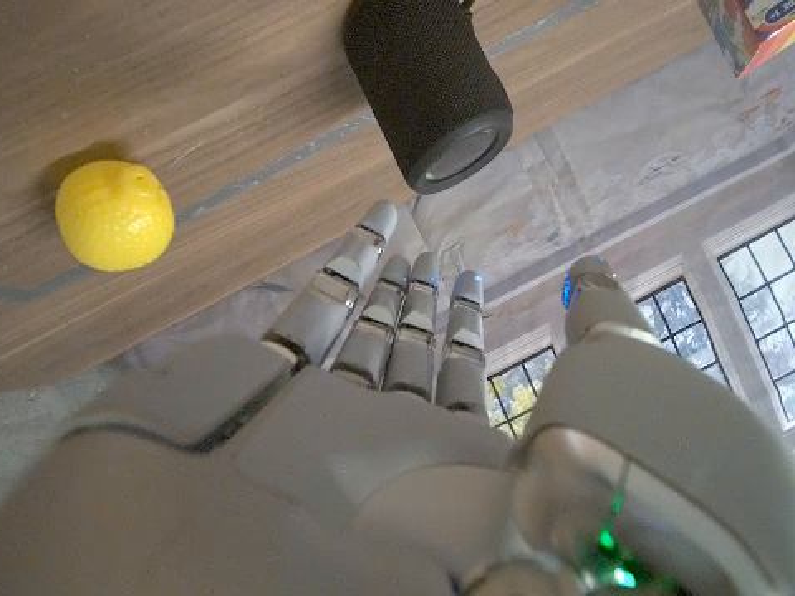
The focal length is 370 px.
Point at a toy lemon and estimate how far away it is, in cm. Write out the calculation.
Position in the image: (115, 214)
Edges: (113, 158), (113, 270)
Size in the image = 270 - 158 = 112 px
Actual size ≈ 6.5 cm
Depth = focal length * actual size / size in the image = 370 * 6.5 / 112 = 21.5 cm
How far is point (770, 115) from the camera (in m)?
0.62
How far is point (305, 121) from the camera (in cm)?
29.0
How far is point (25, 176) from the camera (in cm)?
21.1
